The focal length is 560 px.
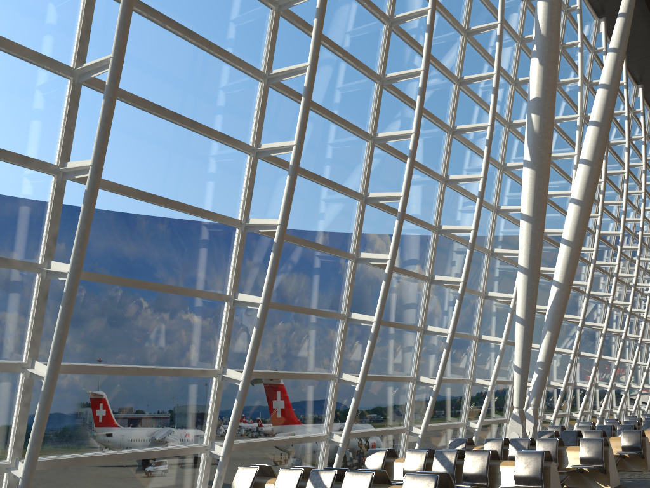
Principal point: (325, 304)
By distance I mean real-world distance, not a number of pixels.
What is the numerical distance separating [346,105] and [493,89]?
3.87 m

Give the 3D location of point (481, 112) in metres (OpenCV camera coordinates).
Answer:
(3.78, -4.63, 13.50)

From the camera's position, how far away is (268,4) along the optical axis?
8342mm

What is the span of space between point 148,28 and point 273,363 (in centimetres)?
509

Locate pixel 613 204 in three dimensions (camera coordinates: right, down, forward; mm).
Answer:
(10423, -3606, 20218)

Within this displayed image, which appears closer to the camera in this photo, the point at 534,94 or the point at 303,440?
the point at 303,440

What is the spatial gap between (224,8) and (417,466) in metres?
7.46

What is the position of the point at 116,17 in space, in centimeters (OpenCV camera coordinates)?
(-249, -342, 667)

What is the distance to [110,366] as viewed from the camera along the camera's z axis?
6.96 meters

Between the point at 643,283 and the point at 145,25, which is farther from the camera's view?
the point at 643,283

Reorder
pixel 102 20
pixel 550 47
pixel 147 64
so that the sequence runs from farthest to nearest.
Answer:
pixel 550 47 > pixel 147 64 > pixel 102 20

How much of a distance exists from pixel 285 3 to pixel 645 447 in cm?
1151

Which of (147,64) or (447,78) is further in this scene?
(447,78)

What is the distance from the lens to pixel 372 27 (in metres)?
10.2

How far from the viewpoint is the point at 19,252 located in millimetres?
6123

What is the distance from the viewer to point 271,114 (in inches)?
339

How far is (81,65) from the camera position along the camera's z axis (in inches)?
248

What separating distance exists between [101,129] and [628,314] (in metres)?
21.6

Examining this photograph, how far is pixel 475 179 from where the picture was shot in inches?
470

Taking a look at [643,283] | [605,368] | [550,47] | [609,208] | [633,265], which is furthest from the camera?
[643,283]

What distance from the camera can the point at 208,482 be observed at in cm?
838

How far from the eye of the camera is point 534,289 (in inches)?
489

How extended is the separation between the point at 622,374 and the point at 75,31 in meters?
26.1
